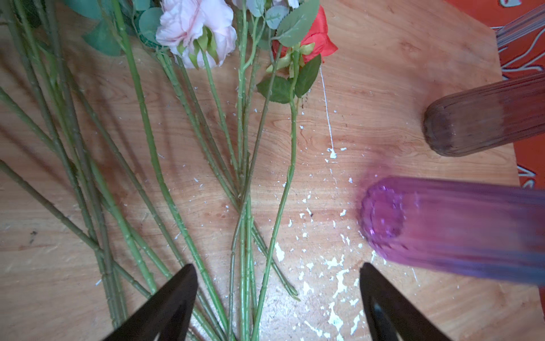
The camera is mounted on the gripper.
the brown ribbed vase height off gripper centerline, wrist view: 0.7 inches up
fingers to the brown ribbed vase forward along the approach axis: 8.8 inches
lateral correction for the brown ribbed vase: Right
